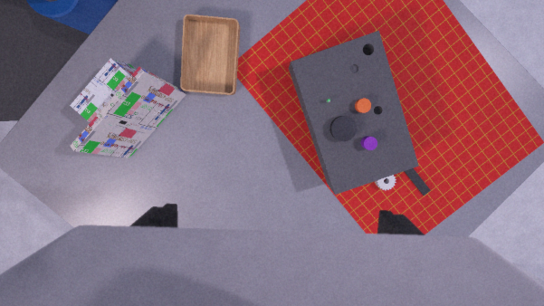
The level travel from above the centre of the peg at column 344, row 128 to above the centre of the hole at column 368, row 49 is 12 cm.
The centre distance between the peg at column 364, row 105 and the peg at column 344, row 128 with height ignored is 4 cm.
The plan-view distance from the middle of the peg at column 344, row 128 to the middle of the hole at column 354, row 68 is 9 cm.
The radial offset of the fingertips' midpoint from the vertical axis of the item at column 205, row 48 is 18 cm.
